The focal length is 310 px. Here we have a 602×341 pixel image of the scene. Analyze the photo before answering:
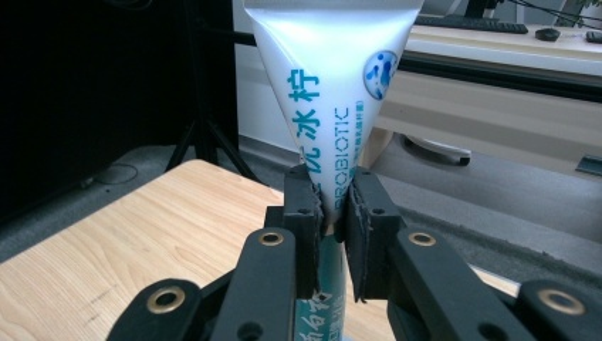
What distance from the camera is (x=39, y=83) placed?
115.9 centimetres

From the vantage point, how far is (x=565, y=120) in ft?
3.346

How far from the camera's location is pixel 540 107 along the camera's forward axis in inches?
41.01

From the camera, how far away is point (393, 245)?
0.242 feet

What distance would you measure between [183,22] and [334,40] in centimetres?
136.1

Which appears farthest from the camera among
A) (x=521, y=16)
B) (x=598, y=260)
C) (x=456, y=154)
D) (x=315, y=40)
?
(x=456, y=154)

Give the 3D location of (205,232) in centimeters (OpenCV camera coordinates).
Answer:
(-13.8, 9.0, 44.6)

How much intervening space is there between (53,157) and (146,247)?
1.226 metres

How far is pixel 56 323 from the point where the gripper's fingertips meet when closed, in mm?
380

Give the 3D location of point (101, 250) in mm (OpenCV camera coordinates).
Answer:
(-268, 108, 412)

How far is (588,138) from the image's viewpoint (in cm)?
101.0

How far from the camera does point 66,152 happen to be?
4.382 feet

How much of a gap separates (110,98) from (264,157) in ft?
2.665

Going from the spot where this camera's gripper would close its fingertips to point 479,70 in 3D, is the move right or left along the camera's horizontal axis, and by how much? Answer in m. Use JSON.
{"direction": "right", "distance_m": 0.479}

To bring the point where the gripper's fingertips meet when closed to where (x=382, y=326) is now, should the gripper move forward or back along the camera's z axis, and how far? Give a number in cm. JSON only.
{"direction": "forward", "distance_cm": 22.0}

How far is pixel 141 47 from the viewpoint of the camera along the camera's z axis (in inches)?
55.95

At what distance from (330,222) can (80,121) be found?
1.589 metres

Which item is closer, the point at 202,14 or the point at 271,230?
the point at 271,230

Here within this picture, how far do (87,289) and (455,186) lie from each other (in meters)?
1.568

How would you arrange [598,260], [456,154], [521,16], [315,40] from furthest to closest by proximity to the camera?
[456,154]
[521,16]
[598,260]
[315,40]

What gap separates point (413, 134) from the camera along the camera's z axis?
1324 millimetres

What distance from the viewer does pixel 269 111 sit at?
5.396 feet

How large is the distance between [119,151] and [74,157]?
20.7cm

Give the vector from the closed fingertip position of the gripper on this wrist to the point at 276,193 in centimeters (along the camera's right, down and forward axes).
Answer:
(-5.0, 3.4, 41.3)

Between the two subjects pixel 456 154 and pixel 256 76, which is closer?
pixel 256 76

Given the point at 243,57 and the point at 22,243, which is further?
the point at 243,57

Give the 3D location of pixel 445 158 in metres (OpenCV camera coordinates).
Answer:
(0.839, -0.069, 1.784)
